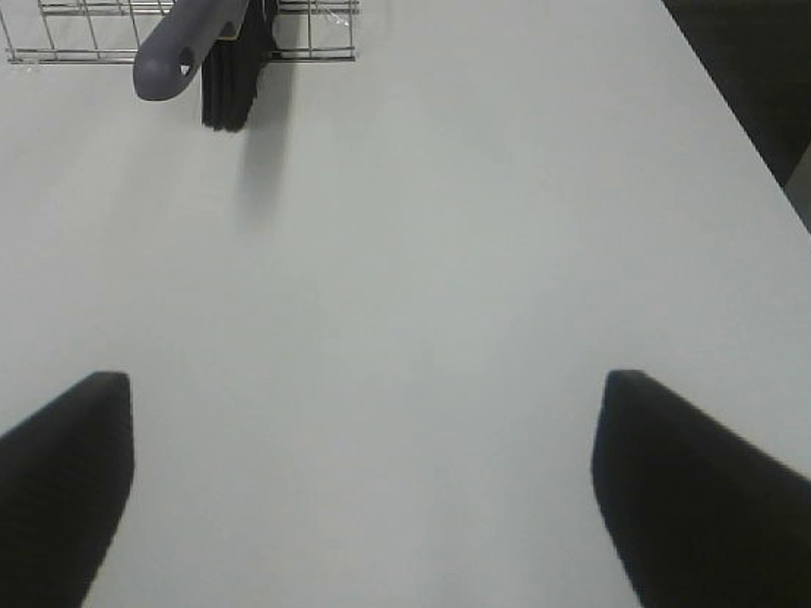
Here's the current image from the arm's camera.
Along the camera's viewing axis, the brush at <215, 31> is 0.424 meters out.
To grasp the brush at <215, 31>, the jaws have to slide left.
